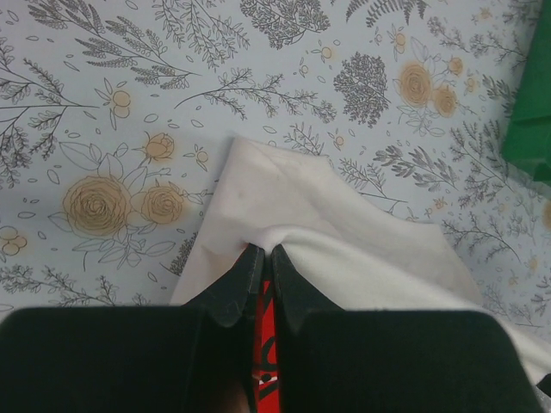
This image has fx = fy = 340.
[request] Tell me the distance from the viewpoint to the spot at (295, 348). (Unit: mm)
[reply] 47 mm
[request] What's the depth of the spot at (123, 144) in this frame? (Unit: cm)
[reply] 22.1 cm
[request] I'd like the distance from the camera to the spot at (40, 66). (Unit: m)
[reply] 0.201 m
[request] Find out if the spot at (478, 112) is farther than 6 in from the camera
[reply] yep
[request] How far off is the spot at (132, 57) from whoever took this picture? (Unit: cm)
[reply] 21.9 cm
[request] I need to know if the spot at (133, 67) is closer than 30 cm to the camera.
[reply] yep
